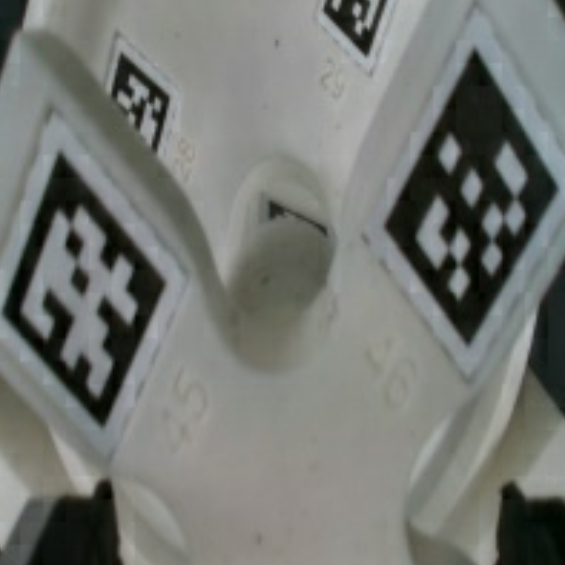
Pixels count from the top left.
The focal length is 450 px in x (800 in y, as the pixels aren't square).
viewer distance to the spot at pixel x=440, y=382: 7.6cm.
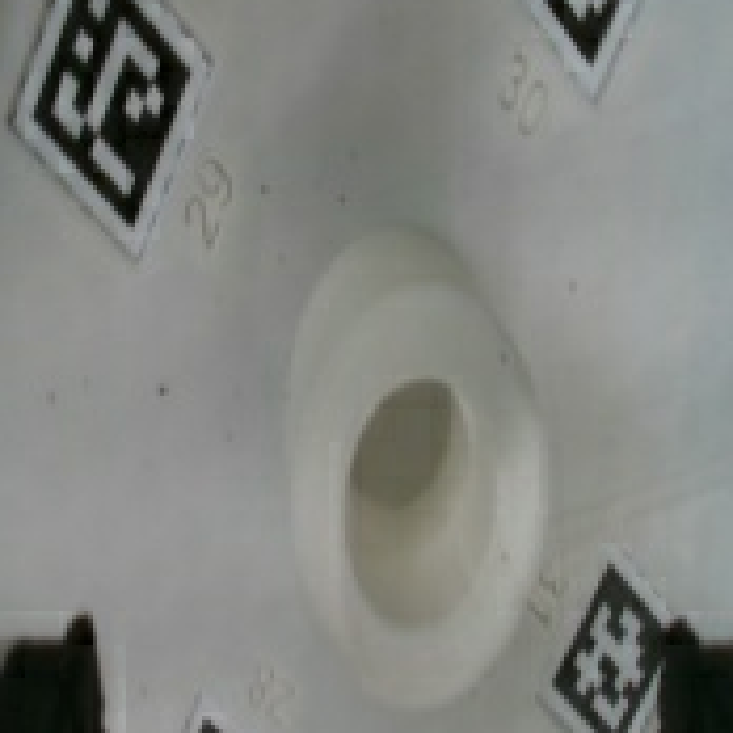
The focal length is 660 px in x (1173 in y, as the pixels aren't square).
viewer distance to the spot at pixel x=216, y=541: 13.1cm.
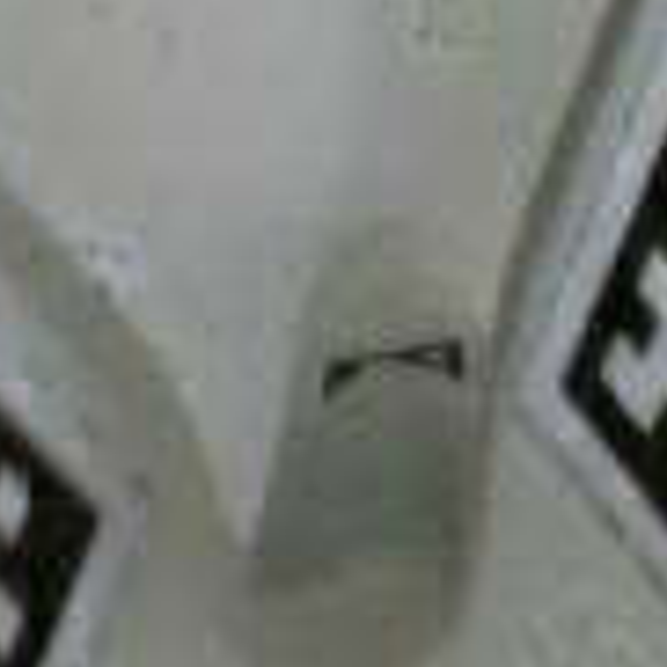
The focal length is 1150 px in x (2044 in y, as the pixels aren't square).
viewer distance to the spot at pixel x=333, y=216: 19.8cm.
